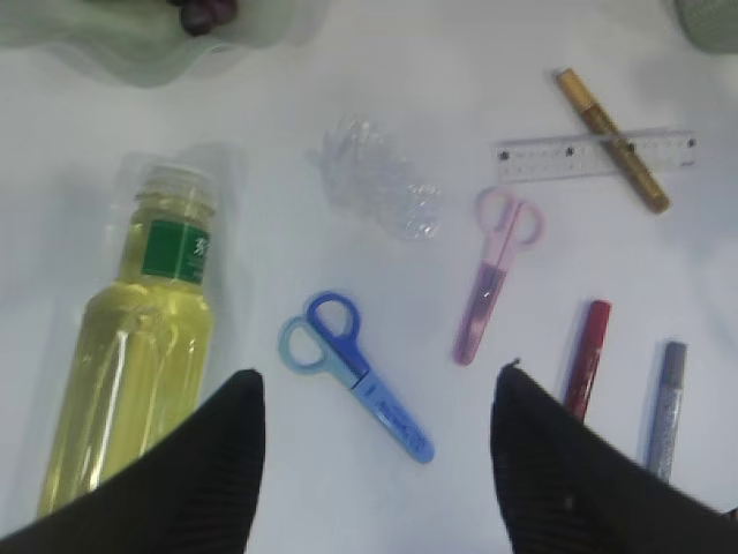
Quick one: is the blue scissors at x=358, y=375 leftward of the tool tip? Format: JSON

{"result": true}

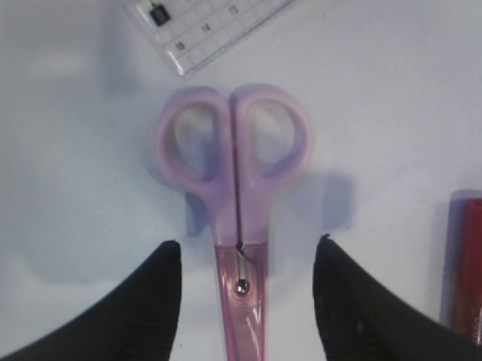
Quick one: is the ruler at x=207, y=25 leftward of the tool tip? Format: JSON

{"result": true}

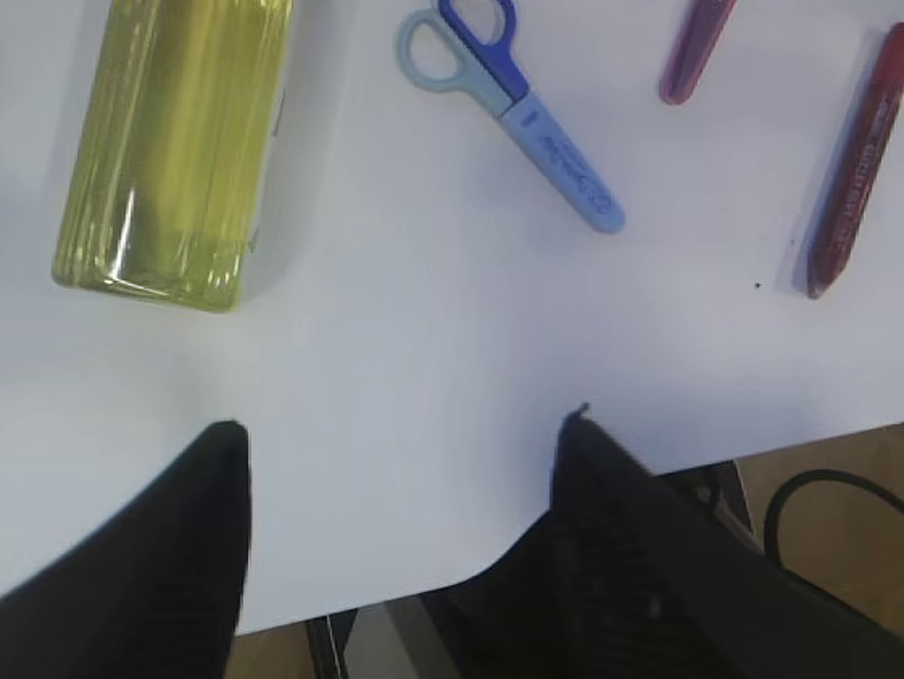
Quick one: is the bottle leftward of the tool tip? Format: JSON

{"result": true}

